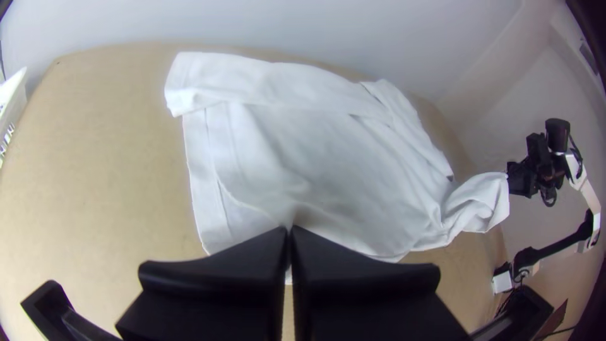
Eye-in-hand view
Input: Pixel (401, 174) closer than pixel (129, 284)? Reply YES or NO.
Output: NO.
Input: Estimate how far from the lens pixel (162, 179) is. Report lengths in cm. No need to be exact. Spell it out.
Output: Nineteen centimetres.
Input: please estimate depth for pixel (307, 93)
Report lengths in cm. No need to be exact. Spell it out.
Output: Thirty-two centimetres.
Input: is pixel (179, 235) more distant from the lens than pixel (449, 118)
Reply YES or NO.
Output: NO.
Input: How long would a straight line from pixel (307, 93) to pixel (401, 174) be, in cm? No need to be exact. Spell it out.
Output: Twenty centimetres.
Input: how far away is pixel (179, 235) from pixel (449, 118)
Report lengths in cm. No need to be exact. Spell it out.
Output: One hundred forty-five centimetres.
